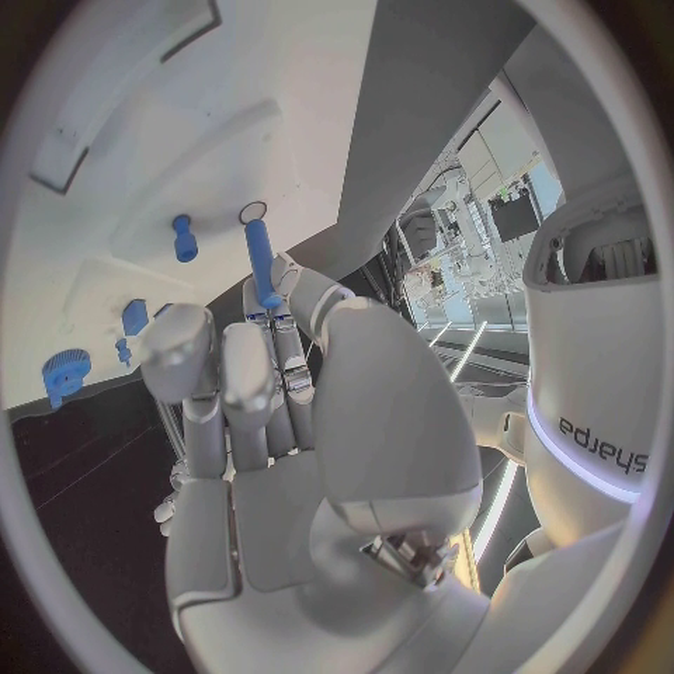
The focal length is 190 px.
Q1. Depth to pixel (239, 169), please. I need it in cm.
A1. Roughly 8.4 centimeters from the viewpoint.

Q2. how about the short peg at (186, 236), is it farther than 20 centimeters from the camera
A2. no

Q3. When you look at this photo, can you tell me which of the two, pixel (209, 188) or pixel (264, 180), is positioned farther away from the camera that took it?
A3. pixel (264, 180)

